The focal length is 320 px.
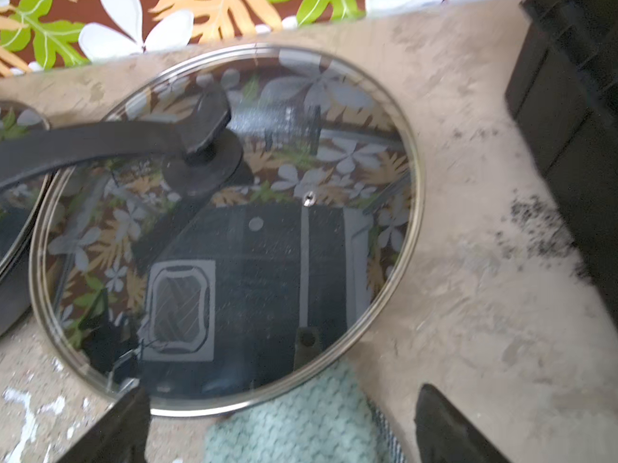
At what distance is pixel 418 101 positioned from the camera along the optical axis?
15.01 inches

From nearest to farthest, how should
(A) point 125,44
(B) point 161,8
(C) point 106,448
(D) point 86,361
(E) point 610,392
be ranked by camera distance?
(C) point 106,448
(D) point 86,361
(E) point 610,392
(B) point 161,8
(A) point 125,44

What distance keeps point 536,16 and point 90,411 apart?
47.9cm

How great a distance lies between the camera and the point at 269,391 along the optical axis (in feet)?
0.574

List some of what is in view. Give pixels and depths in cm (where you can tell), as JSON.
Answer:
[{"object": "cloth", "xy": [293, 445], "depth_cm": 21.2}, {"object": "pot lid", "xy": [244, 260]}]

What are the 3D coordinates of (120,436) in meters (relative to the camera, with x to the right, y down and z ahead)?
(-0.046, 0.047, 0.075)

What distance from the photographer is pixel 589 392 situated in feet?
0.780

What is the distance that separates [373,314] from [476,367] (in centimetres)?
11.7

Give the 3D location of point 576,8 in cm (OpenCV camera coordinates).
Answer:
(19.1, -15.1, 24.5)

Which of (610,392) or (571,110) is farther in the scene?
(571,110)

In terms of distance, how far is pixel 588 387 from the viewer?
0.239 metres

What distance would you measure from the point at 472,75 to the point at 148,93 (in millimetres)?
366

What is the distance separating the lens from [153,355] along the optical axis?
0.196 meters

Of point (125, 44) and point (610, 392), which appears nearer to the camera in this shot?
point (610, 392)

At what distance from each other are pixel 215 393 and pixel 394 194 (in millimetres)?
165

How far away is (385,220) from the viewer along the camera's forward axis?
0.221m

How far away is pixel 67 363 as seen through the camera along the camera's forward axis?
19.3cm

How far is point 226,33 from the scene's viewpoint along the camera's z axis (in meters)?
0.525
